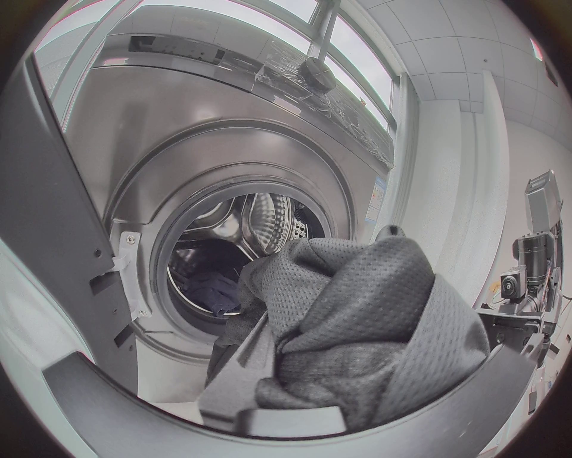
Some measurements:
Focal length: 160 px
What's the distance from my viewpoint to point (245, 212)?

48.2 centimeters

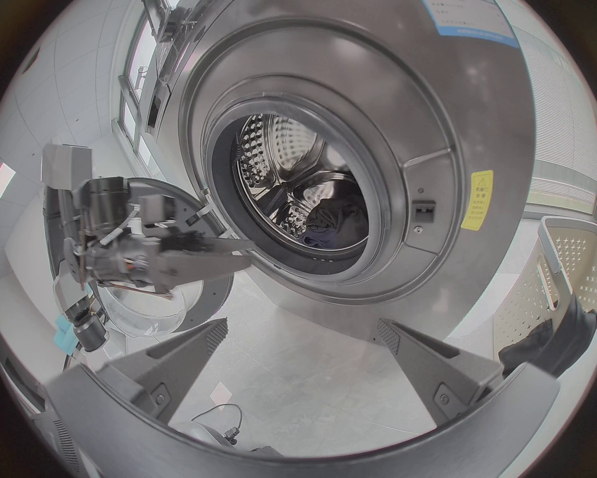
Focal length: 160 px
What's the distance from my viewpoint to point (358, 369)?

37.8 centimeters

